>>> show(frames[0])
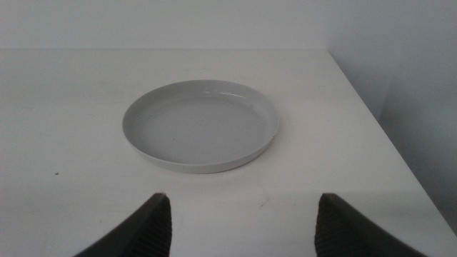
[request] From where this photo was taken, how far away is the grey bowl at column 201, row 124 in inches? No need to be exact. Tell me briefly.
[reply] It's 16 inches away.
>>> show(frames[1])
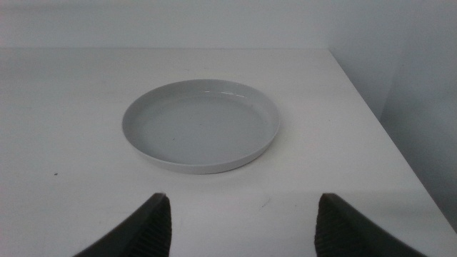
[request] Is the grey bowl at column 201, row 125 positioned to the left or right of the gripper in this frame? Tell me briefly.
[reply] Left, as far as I can tell.
